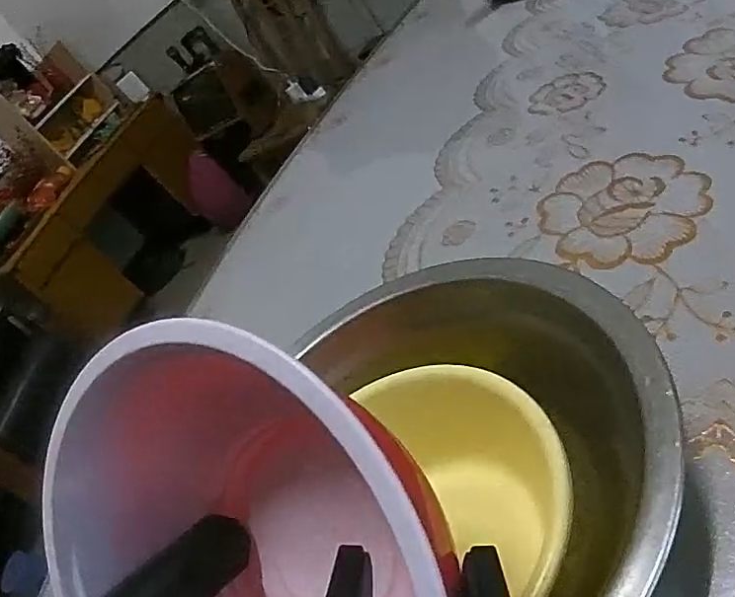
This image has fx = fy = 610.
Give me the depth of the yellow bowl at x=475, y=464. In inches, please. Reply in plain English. From the viewpoint of this photo, the yellow bowl at x=475, y=464 is 8.0 in away.
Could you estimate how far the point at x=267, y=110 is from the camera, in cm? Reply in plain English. The point at x=267, y=110 sits 247.3 cm from the camera.
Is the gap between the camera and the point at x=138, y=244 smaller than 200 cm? No
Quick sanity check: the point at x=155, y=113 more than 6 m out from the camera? No
